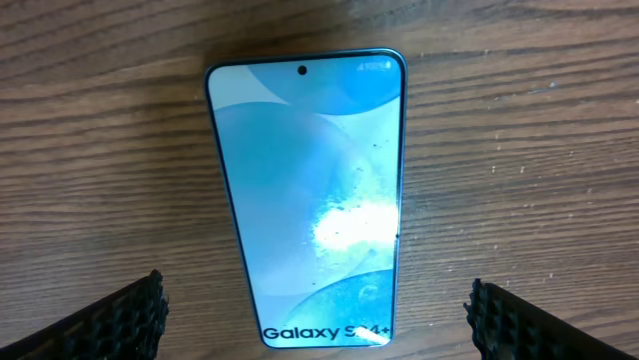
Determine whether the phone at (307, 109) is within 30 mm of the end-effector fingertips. No
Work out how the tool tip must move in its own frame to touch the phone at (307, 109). Left 4 mm, up 43 mm, forward 49 mm
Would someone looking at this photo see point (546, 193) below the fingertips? No
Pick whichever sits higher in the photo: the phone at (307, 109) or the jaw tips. The phone at (307, 109)
